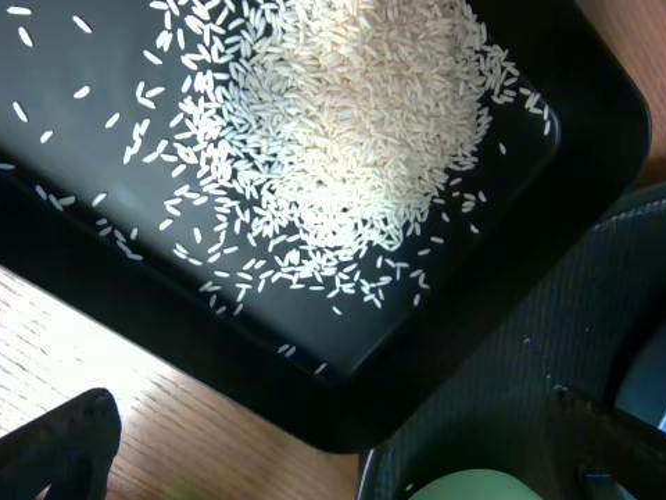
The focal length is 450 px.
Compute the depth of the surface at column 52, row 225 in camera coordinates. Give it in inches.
Close to 6.7 in.

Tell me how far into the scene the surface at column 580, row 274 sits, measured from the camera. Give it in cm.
About 23.3 cm from the camera.

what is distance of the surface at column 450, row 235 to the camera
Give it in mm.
The camera is 212 mm from the surface at column 450, row 235.

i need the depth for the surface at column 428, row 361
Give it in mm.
It's about 205 mm away.

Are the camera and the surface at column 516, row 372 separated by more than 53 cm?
No.

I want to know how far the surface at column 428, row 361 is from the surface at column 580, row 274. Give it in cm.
~9.8 cm

